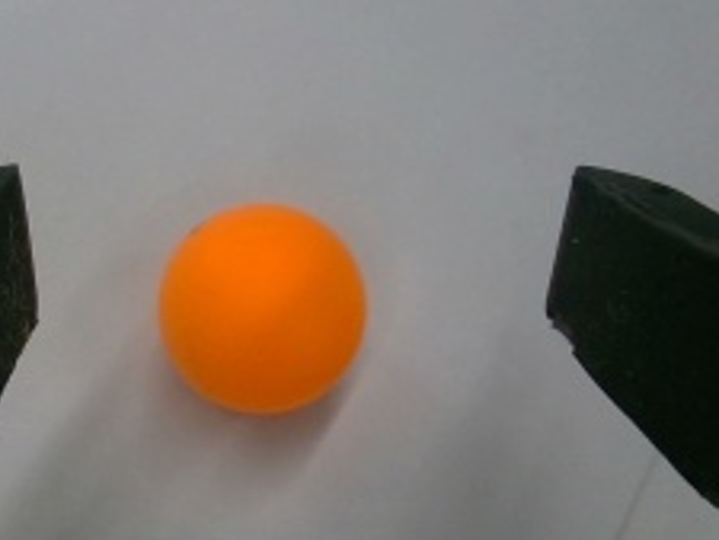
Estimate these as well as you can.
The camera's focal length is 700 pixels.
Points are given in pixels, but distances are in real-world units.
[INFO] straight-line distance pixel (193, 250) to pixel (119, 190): 0.050 metres.
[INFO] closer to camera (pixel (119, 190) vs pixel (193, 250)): Pixel (193, 250).
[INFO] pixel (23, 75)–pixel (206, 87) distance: 0.046 metres.
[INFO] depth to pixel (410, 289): 0.167 metres.
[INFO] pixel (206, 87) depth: 0.176 metres.
